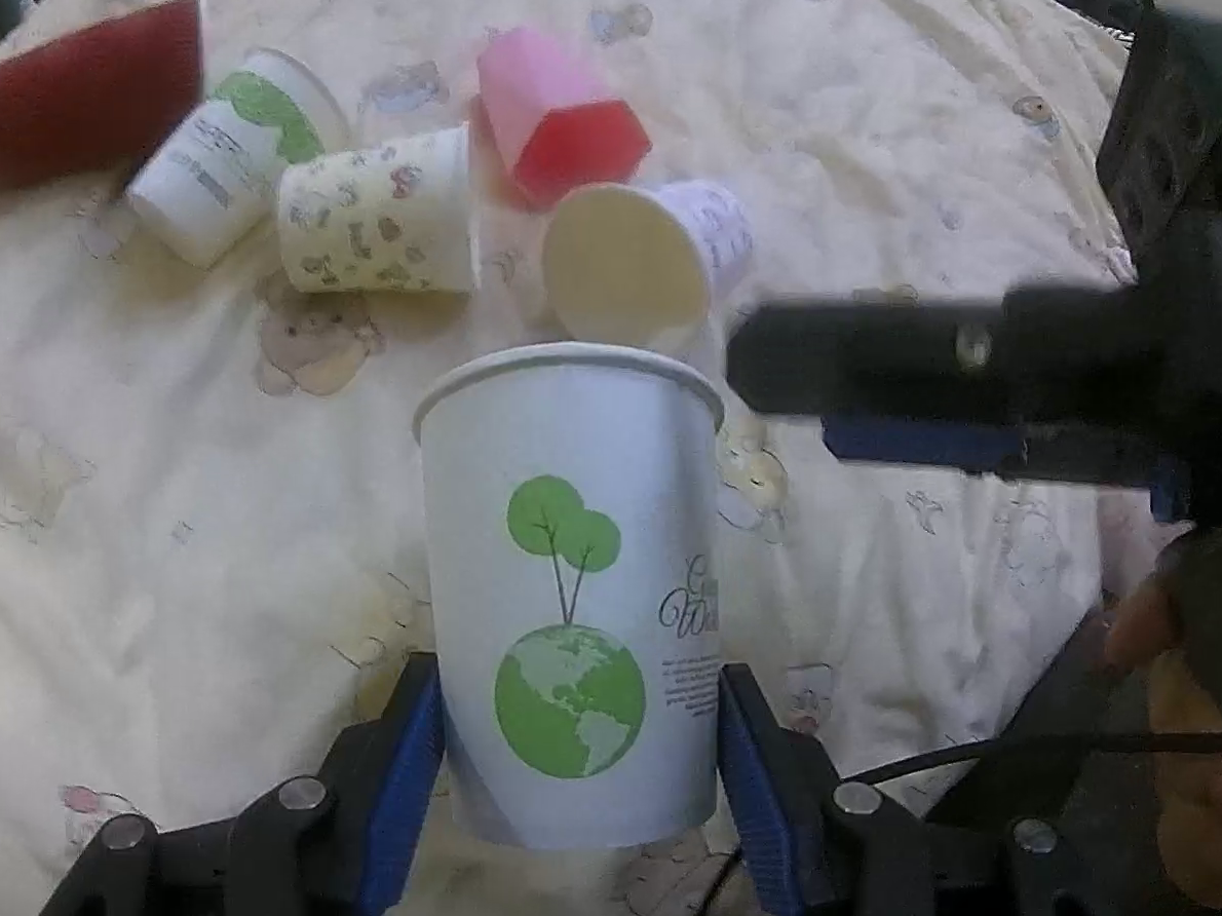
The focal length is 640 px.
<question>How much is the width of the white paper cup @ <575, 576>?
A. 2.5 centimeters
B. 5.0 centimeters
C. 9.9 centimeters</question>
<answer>B</answer>
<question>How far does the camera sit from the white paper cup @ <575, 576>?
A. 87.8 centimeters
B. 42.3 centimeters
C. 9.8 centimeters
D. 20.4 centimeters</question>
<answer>C</answer>
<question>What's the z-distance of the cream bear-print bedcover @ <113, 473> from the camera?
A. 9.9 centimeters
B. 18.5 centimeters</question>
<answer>B</answer>
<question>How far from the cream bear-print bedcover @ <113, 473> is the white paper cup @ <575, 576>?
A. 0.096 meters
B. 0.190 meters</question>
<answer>B</answer>
